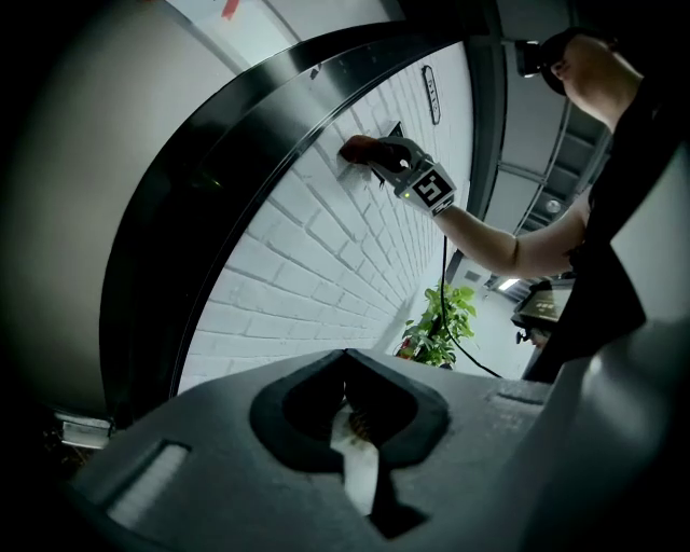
how far away is the spot at pixel (x=234, y=340) from the camera in this shot
=> 28.0 centimetres or so.
Work out how far the spot at pixel (x=411, y=164) is from the camera's viewpoint.
=> 27.1 centimetres or so.
Which object has the greater depth, the spot at pixel (x=243, y=249) or the spot at pixel (x=251, y=306)?
=> I'd go with the spot at pixel (x=251, y=306).
is the spot at pixel (x=466, y=192) closer than 70 centimetres to the camera
=> no
Any idea how far the spot at pixel (x=291, y=306) is from the spot at pixel (x=278, y=264)?
=> Close to 11.8 centimetres.
